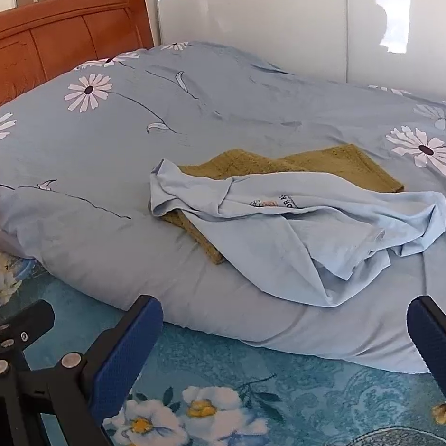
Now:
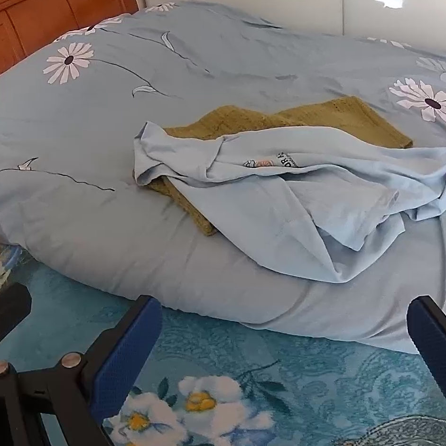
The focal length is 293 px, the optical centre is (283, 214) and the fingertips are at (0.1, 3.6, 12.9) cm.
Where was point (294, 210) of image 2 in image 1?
[293, 244]
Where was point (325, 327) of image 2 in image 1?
[317, 346]
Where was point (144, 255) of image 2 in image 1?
[157, 278]
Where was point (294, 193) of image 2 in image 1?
[293, 229]
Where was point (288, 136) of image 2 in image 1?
[290, 180]
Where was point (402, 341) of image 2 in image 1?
[387, 359]
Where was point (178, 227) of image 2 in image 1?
[189, 255]
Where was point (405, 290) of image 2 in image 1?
[388, 315]
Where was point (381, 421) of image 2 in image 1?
[366, 430]
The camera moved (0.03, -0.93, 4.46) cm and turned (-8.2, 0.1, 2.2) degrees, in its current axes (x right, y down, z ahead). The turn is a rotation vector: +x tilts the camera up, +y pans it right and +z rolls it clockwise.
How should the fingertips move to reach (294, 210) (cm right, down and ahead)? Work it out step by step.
In image 1: (293, 244)
Lens distortion: small
With the camera's turn undone = (293, 244) rotated by (8.2, -0.1, -2.2) degrees = (293, 202)
Parallax in y = 202 − 210 = -8 px, too small to triangulate
Depth by eye ≈ 27.3 cm
Right of the camera = (x − centre x) × depth / focal length = (294 − 283) × 27.3 / 293 = 1.0 cm
Down from the camera = (y − centre y) × depth / focal length = (210 − 214) × 27.3 / 293 = -0.4 cm
Offset = (right, down, depth) − fingertips = (1.0, -0.4, 27.3) − (0.1, 3.6, 12.9) = (0.9, -4.0, 14.4) cm
Would the fingertips close on that exact spot? no
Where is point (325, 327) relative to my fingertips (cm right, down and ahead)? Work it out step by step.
In image 1: (317, 346)
Lens distortion: too large to triangulate
Depth by eye ≈ 24.8 cm
Right of the camera ≈ 3.7 cm
Down from the camera ≈ 10.1 cm
Offset = (right, down, depth) − fingertips = (3.7, 10.1, 24.8) − (0.1, 3.6, 12.9) = (3.6, 6.5, 11.9) cm
Would the fingertips close on that exact spot? no
